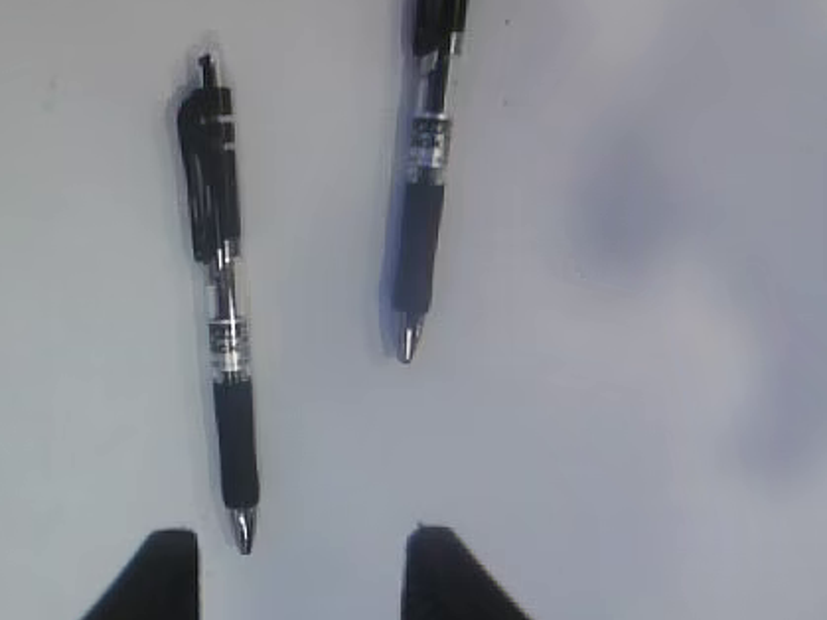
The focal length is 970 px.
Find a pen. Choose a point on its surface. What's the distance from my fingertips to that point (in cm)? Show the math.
Where the fingertips would meet: pixel (303, 597), depth ≈ 12.0 cm
Pen: pixel (208, 129), depth ≈ 27.4 cm
Ahead = object depth - fingertip depth = 27.4 - 12.0 = 15.4 cm
Right of the fingertips ≈ -2.4 cm
Down from the fingertips ≈ -9.2 cm
Distance = √(ahead² + right² + down²) = √(15.4² + (-2.4)² + (-9.2)²) = 18.1 cm
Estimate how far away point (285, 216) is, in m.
0.29
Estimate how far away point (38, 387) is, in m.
0.29
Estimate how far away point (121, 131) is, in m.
0.28
